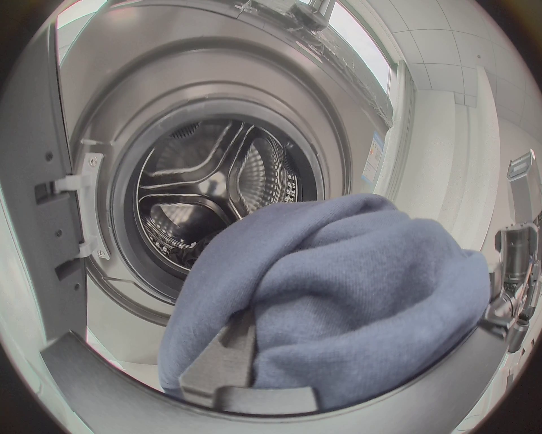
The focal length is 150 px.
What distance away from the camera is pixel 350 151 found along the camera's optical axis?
0.23 metres

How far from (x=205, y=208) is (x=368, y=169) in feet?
1.50

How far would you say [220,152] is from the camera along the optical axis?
1.281ft

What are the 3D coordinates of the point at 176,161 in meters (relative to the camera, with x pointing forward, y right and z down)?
(0.349, -0.260, -0.152)

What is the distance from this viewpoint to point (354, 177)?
26.0cm

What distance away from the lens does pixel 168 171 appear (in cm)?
35.0

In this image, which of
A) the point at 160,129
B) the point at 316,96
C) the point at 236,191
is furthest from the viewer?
the point at 236,191

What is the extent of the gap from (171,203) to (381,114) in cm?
58.7

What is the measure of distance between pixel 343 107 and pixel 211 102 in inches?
7.78

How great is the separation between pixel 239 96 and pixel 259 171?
37.8cm

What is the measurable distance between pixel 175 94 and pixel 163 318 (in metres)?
0.33

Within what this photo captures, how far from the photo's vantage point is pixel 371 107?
0.21 m

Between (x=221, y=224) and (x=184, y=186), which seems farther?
(x=221, y=224)

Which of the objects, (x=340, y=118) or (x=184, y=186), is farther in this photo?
(x=184, y=186)

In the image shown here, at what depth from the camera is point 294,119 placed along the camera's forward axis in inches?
6.67

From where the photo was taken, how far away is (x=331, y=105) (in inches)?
7.01

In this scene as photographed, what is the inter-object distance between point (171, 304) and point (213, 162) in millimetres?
360

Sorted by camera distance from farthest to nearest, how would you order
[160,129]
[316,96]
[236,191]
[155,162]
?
1. [236,191]
2. [155,162]
3. [316,96]
4. [160,129]

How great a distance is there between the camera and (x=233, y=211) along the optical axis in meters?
0.49

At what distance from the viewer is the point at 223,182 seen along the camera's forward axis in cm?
42.7

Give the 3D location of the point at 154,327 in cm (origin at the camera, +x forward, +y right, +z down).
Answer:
(18.3, -21.5, 20.6)

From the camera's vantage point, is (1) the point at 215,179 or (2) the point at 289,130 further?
(1) the point at 215,179

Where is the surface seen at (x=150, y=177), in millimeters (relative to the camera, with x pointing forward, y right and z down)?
(334, -340, -108)
